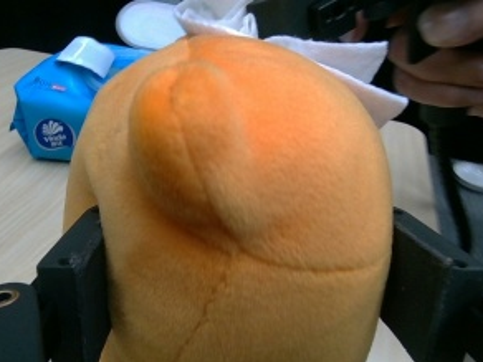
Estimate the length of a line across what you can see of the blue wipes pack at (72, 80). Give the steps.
Actual size: about 11.2 cm
Endpoints: (26, 144), (100, 43)
Size in pixels = sqrt((100 - 26)^2 + (144 - 43)^2) = 125 px
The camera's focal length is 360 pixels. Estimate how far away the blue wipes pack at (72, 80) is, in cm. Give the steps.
Depth = focal length * actual size / size in pixels = 360 * 11.2 / 125 = 32.3 cm
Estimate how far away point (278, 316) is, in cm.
6.5
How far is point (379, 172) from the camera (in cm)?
7.2
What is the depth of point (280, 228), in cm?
6.3
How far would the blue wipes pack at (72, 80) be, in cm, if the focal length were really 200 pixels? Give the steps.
Depth = focal length * actual size / size in pixels = 200 * 11.2 / 125 = 17.9 cm
